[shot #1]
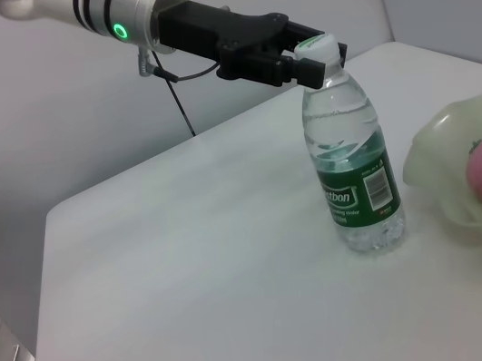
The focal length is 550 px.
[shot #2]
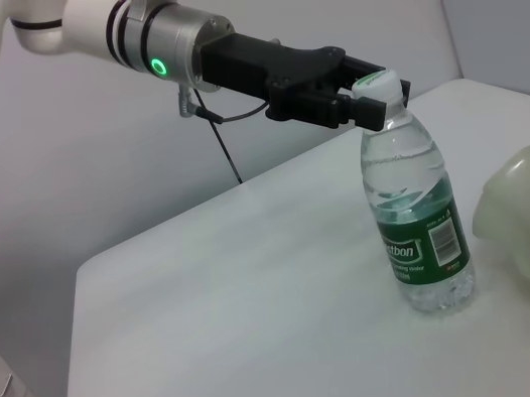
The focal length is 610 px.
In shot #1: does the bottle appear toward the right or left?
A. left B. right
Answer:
B
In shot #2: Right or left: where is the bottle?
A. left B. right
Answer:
B
